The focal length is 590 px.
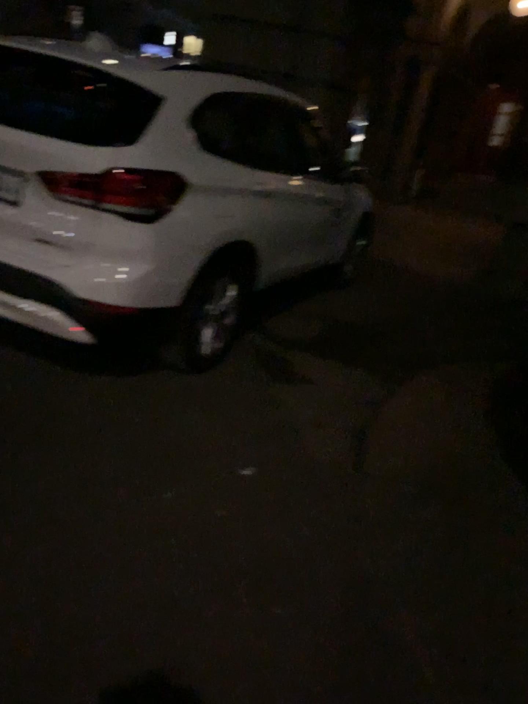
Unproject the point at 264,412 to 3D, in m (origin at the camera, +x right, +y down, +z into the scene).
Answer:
(0.00, 0.34, 2.92)

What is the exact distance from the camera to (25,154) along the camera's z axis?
8.20 ft

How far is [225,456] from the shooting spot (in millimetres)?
2484

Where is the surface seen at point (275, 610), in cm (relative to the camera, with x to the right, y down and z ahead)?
(4, 80, 177)

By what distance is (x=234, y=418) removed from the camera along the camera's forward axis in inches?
110

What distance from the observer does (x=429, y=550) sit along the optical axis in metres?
2.18

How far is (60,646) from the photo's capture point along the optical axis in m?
1.52

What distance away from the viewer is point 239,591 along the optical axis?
71.1 inches

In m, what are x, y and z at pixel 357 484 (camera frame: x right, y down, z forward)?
(0.40, 0.59, 2.49)

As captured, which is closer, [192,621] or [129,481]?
[192,621]

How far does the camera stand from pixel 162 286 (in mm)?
2574

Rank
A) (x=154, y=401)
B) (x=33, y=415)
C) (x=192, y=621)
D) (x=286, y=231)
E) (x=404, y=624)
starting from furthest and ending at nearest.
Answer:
1. (x=286, y=231)
2. (x=154, y=401)
3. (x=33, y=415)
4. (x=404, y=624)
5. (x=192, y=621)

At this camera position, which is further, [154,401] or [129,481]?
[154,401]

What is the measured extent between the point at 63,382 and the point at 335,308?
8.22 feet

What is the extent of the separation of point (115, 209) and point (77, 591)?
1.50 m

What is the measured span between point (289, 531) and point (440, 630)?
58 cm

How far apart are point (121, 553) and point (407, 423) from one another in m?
1.74

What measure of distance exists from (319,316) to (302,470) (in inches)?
82.3

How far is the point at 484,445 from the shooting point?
3.03 metres

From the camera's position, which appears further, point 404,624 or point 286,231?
point 286,231

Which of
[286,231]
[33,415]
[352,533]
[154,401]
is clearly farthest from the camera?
[286,231]

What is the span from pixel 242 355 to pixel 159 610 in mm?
1988

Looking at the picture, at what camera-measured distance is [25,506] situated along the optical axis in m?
1.95
